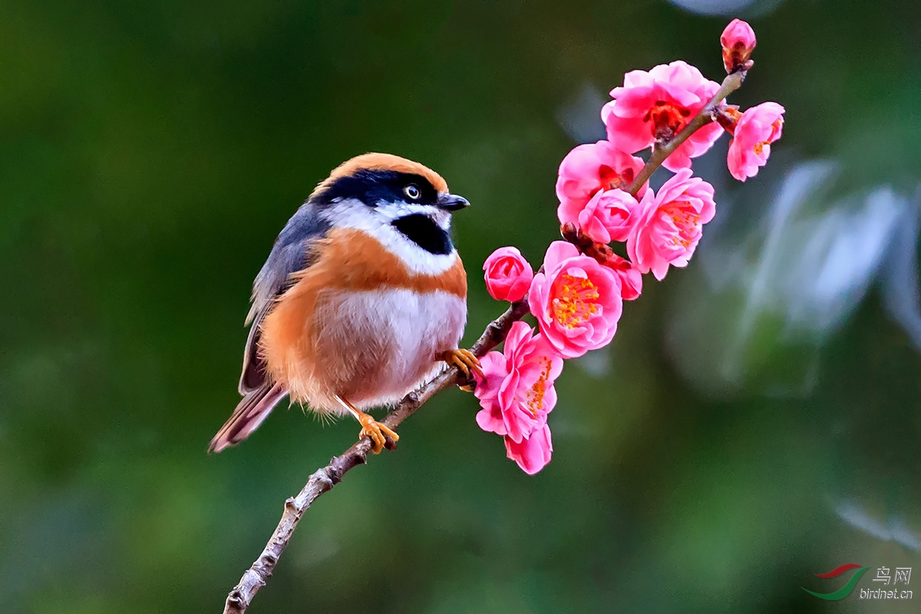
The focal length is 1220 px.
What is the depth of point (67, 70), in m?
0.415
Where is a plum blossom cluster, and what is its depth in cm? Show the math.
Pixel: (614, 218)
Opposite edges: (485, 428), (747, 27)
Size in pixels = sqrt((747 - 485)**2 + (428 - 27)**2) = 479 px
Actual size ~ 10.6 cm
Depth = focal length * actual size / size in pixels = 1220 * 10.6 / 479 = 27.0 cm
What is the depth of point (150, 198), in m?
0.413
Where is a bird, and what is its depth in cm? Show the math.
Pixel: (354, 299)
Opposite edges: (219, 451), (429, 170)
Size in pixels = sqrt((429 - 219)**2 + (451 - 170)**2) = 351 px
Actual size ~ 9.7 cm
Depth = focal length * actual size / size in pixels = 1220 * 9.7 / 351 = 33.7 cm
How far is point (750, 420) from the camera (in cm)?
41.1
